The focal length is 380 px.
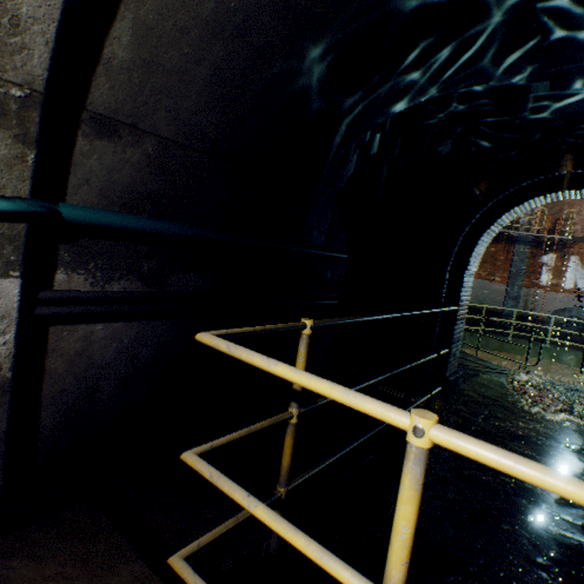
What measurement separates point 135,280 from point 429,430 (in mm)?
2349

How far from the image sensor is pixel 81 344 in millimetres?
2534

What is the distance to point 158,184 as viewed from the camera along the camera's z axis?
8.72 feet

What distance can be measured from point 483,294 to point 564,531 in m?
17.0

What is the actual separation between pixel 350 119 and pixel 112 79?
225 cm

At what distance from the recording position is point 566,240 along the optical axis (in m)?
18.0

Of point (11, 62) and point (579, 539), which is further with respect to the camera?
point (579, 539)

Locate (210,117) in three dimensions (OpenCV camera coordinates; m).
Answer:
(-0.60, -1.29, 2.72)

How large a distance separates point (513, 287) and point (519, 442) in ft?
49.1

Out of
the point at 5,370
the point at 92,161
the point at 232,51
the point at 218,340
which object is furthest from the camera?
the point at 232,51

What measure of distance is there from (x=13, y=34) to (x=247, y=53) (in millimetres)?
1426

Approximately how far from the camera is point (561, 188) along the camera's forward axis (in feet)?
20.1

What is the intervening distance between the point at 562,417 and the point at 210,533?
28.0 feet

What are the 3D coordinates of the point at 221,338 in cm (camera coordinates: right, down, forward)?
(-29, 19, 156)

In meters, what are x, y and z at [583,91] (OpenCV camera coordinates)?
(3.14, -2.18, 3.97)

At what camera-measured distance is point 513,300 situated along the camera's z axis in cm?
1900

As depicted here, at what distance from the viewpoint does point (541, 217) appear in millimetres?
18507

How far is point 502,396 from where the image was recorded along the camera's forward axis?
8.30 metres

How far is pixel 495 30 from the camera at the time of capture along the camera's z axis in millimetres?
3229

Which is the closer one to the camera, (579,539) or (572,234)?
(579,539)

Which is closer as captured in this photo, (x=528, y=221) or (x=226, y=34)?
(x=226, y=34)

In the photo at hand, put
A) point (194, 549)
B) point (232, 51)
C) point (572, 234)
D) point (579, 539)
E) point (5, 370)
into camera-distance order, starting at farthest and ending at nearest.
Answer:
point (572, 234)
point (579, 539)
point (232, 51)
point (5, 370)
point (194, 549)

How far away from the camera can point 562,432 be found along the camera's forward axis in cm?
694
